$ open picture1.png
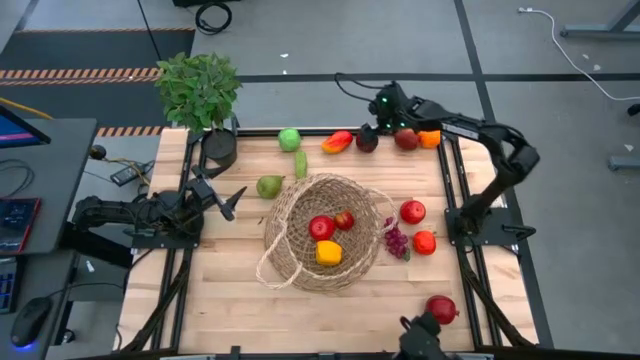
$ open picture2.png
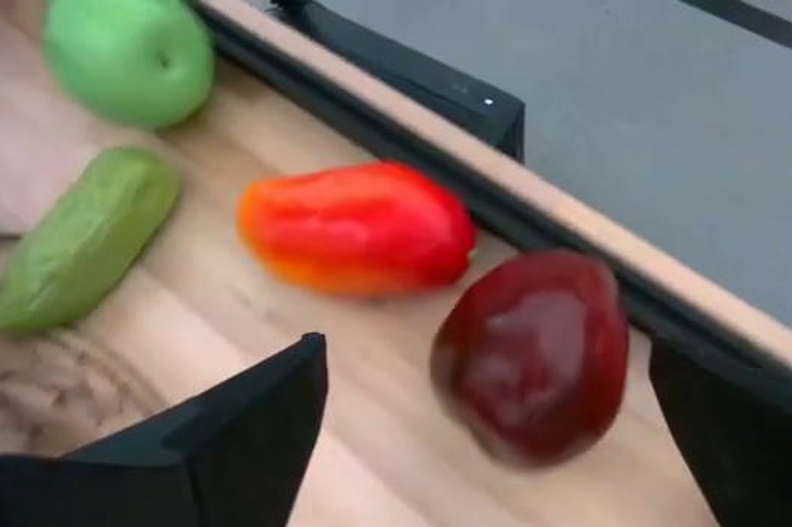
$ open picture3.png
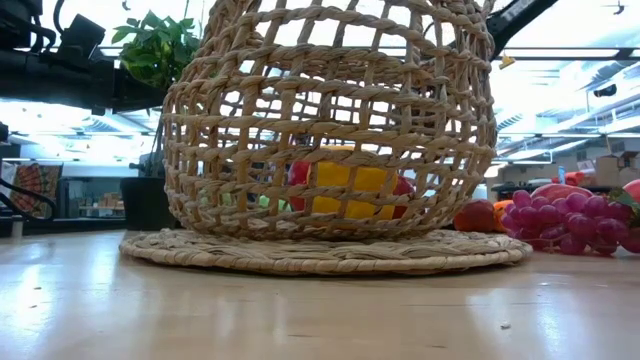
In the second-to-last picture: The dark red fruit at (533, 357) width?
7.8 cm

